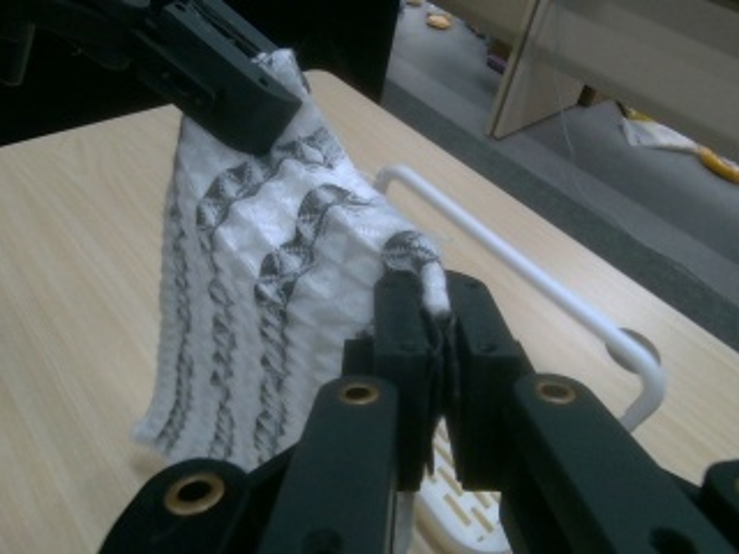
**The spot at pixel (61, 324) and the spot at pixel (75, 201): which of them is farther from the lens? Use a full sentence.**
Of the spot at pixel (61, 324) and the spot at pixel (75, 201), the more distant from the viewpoint is the spot at pixel (75, 201).

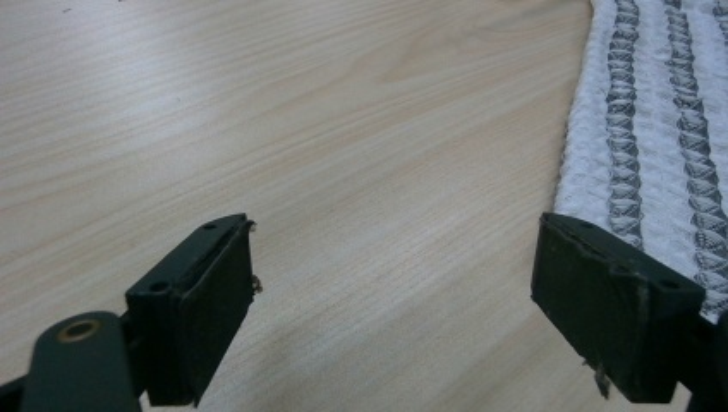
**The spot at pixel (363, 375) and the spot at pixel (378, 131): which of them is farther from the lens? Use a full sentence.**
Of the spot at pixel (363, 375) and the spot at pixel (378, 131), the more distant from the viewpoint is the spot at pixel (378, 131).

